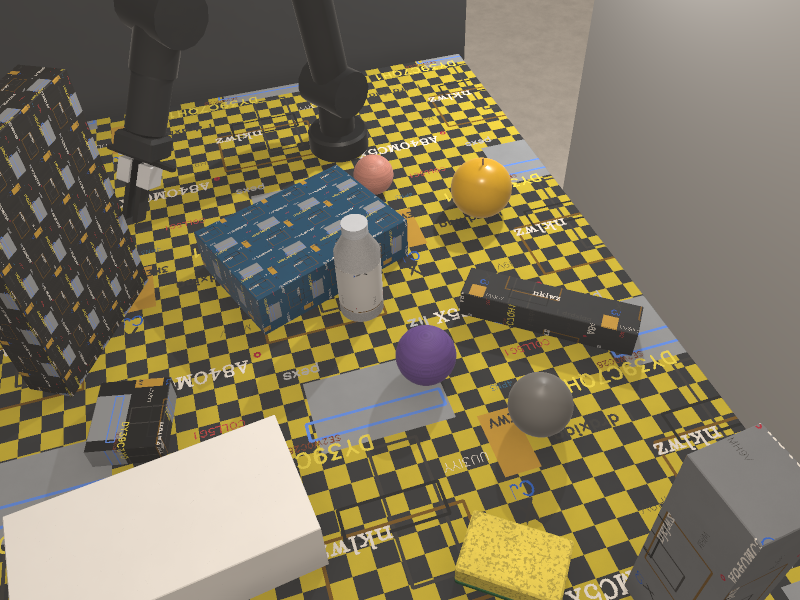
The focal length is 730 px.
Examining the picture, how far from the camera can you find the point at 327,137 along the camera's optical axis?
1092mm

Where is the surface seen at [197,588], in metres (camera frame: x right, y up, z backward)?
(-0.167, -0.238, -0.600)

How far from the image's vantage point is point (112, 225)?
2.764 feet

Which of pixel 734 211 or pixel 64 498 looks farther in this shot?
pixel 734 211

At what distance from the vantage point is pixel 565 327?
2.744 ft

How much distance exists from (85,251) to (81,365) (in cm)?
13.0

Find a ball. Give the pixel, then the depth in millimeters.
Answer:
[425, 355], 765 millimeters

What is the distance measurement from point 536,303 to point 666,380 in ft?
0.54

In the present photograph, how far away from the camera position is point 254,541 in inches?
24.20

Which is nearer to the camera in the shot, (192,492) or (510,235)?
(192,492)

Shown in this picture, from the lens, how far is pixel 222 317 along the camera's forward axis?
35.10 inches

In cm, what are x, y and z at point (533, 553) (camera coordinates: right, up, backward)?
(11.8, -22.4, -64.4)

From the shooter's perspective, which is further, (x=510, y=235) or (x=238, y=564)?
(x=510, y=235)

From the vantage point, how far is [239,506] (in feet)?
2.09

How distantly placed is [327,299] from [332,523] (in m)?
0.30

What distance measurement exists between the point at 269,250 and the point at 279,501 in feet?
1.13

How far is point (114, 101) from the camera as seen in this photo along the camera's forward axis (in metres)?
1.20

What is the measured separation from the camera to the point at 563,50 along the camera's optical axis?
3.23m
